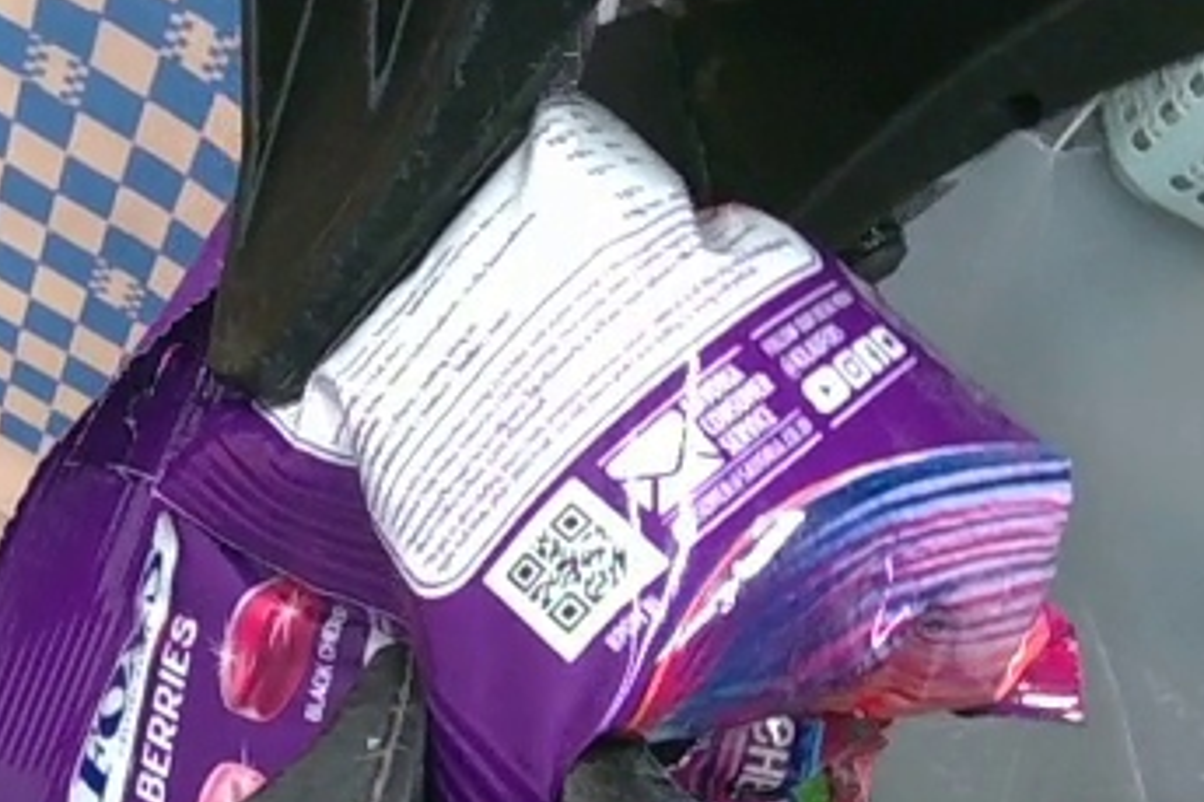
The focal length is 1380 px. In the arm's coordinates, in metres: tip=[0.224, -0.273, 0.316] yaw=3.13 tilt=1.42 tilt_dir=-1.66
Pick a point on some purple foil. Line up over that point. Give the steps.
Purple foil: at (747, 478)
Spot straight below the gripper: (492, 695)
Error right in the image ≈ 0.004 m
Error up in the image ≈ 0.005 m
Image right, in the arm's axes = (cos(yaw), sin(yaw)) = (cos(3.13), sin(3.13)) = (-1.000, 0.012)
Image up, in the arm's axes = (-sin(yaw), cos(yaw)) = (-0.012, -1.000)
Move = error right × image right + error up × image up = 0.004 × (-1.000, 0.012) + 0.005 × (-0.012, -1.000) = (-0.004, -0.005) m
New position = tip + move = (0.224, -0.273) + (-0.004, -0.005) = (0.220, -0.278) m
Length of the move = √((-0.004)² + (-0.005)²) = 0.006 m
Already lined up (within 0.02 m)? 0.006 < 0.02, so yes
